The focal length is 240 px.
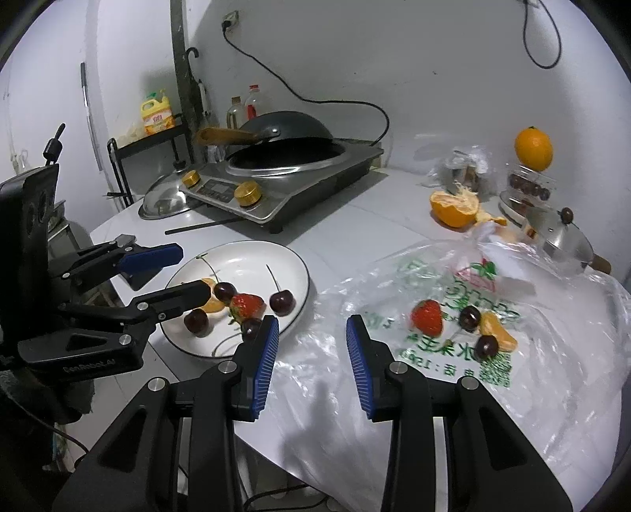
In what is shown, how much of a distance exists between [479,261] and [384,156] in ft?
1.719

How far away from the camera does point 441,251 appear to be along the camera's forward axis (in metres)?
0.235

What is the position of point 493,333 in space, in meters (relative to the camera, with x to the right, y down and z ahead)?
(0.192, 0.080, 0.196)

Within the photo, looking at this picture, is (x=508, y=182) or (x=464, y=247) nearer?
(x=464, y=247)

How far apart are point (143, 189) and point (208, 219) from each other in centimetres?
86.3

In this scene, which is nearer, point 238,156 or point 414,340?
point 414,340

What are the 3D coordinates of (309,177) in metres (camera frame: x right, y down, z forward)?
(-0.004, -0.134, 0.389)

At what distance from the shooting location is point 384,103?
55.0 centimetres

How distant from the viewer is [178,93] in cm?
82.3

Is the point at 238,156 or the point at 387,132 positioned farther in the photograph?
the point at 387,132

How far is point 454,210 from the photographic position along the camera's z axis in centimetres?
35.3

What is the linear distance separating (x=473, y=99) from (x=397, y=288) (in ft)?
1.789

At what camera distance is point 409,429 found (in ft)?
0.162

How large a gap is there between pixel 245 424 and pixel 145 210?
2.086 ft

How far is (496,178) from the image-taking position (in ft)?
1.563

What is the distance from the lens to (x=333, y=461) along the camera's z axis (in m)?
0.141

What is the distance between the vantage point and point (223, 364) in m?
0.079

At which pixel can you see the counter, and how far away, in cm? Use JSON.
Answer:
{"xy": [355, 236], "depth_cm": 38.5}
